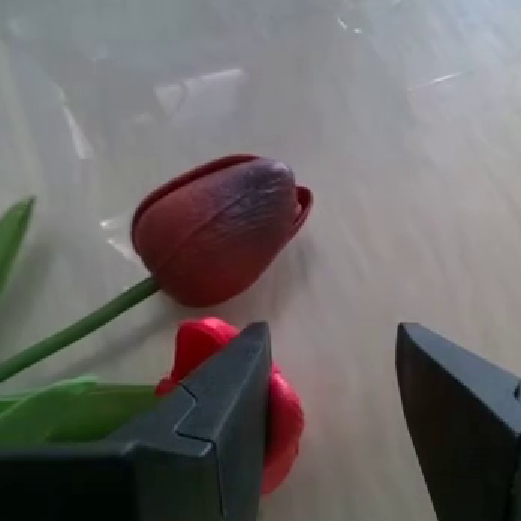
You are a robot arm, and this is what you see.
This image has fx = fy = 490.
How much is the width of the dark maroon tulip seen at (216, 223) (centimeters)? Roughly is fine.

I'd estimate 4 centimeters.

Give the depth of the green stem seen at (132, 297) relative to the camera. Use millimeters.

123 millimeters, roughly.

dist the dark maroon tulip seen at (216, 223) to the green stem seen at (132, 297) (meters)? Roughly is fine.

It comes to 0.03 meters.

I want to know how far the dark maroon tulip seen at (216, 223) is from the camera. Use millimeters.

It's roughly 109 millimeters from the lens.

